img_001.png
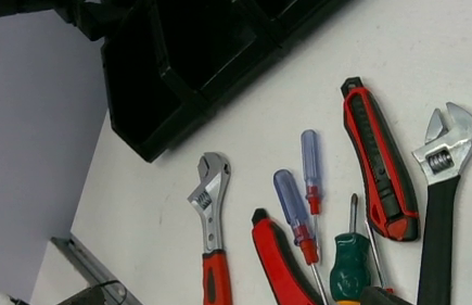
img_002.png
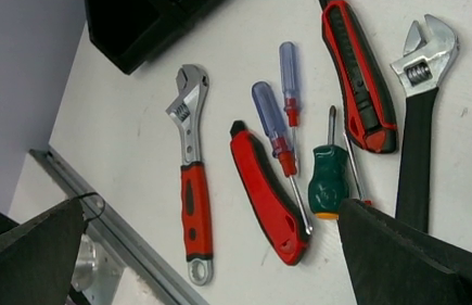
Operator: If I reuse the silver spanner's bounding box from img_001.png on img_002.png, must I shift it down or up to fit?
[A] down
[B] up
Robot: B
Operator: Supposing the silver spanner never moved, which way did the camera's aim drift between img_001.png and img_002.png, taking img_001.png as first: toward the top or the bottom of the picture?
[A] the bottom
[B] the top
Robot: A
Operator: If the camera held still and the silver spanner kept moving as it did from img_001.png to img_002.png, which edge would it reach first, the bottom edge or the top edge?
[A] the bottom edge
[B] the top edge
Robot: B
